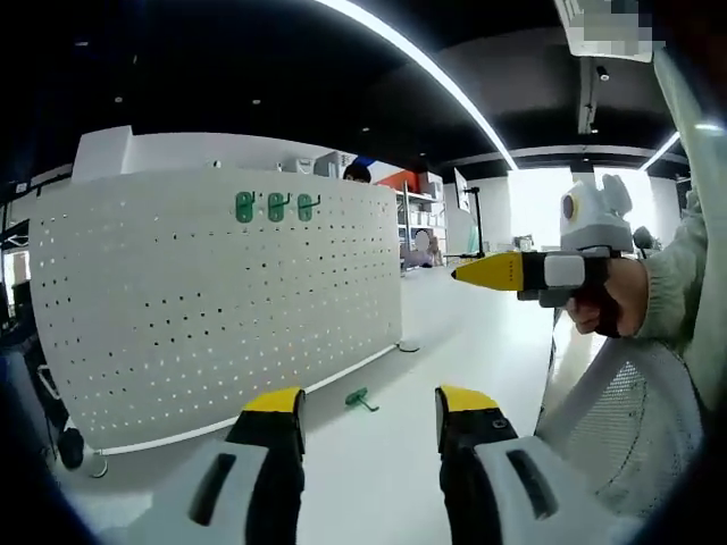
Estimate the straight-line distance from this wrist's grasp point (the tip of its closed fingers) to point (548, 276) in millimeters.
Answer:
136

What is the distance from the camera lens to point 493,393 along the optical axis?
1.073 feet

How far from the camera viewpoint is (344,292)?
0.439 meters

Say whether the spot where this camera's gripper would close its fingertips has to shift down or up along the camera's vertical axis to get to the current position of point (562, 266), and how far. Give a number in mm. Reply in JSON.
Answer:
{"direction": "up", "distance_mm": 59}

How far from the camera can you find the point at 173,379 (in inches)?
8.69

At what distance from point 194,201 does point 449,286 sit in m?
1.203

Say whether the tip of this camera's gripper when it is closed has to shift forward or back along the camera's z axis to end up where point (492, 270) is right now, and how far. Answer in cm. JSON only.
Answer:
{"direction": "forward", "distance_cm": 2.2}

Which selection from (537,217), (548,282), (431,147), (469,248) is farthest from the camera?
(537,217)

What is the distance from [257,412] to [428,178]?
5.152m

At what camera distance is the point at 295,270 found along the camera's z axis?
362 millimetres

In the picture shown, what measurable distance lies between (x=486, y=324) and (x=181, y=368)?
28.70 inches

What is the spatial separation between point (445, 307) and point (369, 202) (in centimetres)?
55.1

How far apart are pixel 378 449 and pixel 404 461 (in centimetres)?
4.0

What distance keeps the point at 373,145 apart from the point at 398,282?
3.751 metres

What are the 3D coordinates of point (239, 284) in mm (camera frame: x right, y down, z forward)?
(-176, 9, 297)

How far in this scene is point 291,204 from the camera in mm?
347

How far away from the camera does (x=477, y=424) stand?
0.071m

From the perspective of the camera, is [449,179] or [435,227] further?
[449,179]

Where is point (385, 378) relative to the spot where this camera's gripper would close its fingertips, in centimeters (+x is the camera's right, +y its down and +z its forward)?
(3.6, 13.9, 30.1)

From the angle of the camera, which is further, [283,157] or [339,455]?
[283,157]

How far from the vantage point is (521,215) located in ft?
14.596

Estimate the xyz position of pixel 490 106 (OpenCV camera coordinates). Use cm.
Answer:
(174.6, -245.2, 244.6)

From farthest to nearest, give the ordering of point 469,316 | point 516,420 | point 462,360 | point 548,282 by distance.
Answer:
1. point 469,316
2. point 462,360
3. point 516,420
4. point 548,282

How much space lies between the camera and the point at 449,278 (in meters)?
1.482

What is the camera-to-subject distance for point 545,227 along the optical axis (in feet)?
13.529

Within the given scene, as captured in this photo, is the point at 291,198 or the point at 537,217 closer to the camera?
the point at 291,198

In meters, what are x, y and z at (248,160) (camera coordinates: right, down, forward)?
(-1.464, -1.437, 2.433)
